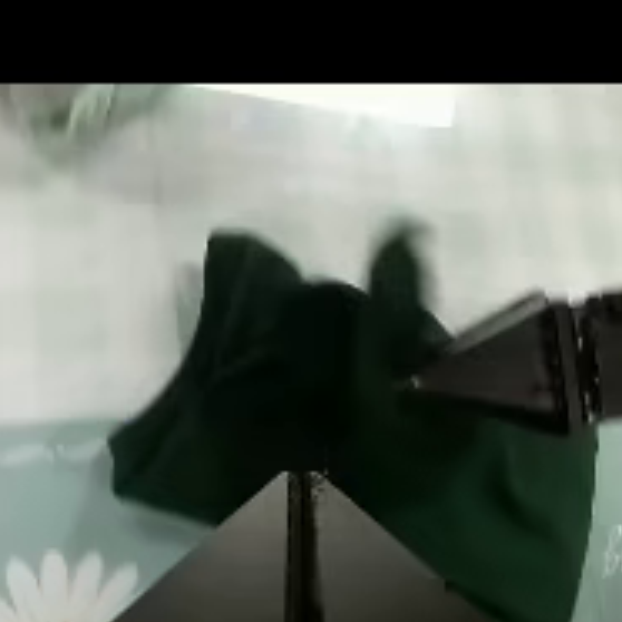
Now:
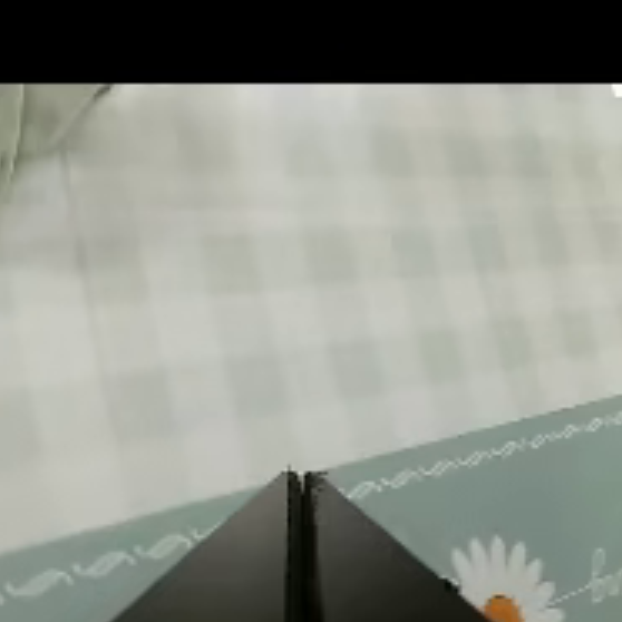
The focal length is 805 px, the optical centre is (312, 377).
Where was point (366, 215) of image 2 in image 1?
[423, 183]
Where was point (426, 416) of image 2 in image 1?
hidden
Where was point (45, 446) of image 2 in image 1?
[109, 343]
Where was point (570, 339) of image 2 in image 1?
hidden
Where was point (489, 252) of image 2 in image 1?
[538, 235]
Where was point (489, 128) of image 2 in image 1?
[548, 121]
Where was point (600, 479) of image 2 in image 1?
out of view
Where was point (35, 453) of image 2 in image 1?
[100, 347]
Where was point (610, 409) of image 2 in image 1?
out of view
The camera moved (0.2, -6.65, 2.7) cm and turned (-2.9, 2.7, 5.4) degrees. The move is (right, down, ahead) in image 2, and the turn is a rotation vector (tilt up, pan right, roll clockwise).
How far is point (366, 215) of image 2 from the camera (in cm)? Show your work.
Match in image 1: (423, 183)
Lens distortion: small
With the camera's turn undone = (423, 183) rotated by (2.9, -2.7, -5.4) degrees = (365, 132)
Shift in y = 132 - 215 = -83 px
Pixels from centre = 132 - 377 = -245 px
Depth = (focal length * move down - pixels from centre * move ahead) / shift = (805 * (-6.65) - (-245) * 2.7) / (-83) = (-5353.25 - (-661.5)) / (-83) = -4691.75 / (-83) = 56.5 cm
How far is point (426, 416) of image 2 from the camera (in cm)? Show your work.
Match in image 1: hidden, so can't triangulate
Depth by eye: about 56.0 cm
